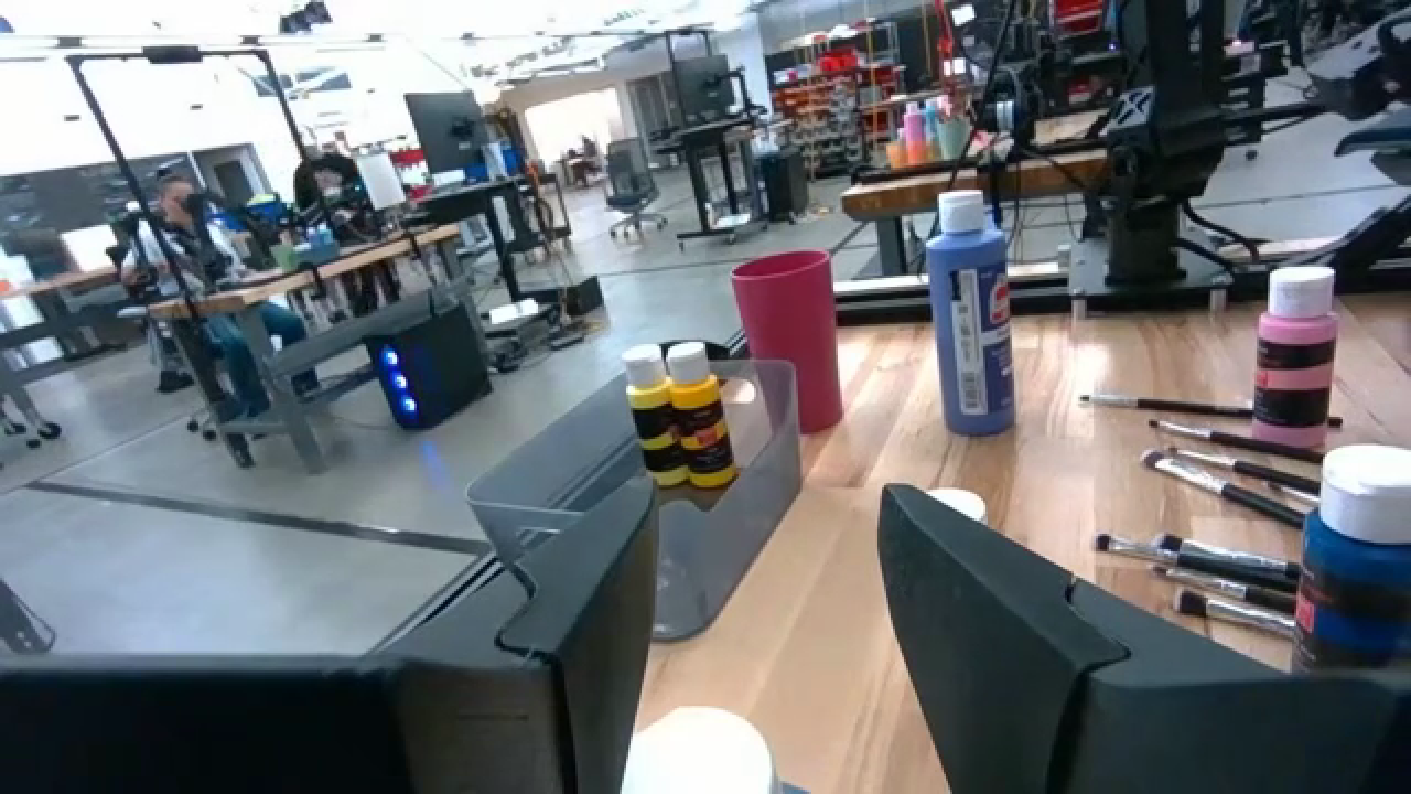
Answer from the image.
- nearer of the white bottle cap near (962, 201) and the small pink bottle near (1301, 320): the small pink bottle
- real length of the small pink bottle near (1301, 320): 101 mm
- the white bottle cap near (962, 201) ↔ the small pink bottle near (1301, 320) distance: 194 mm
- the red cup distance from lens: 508 mm
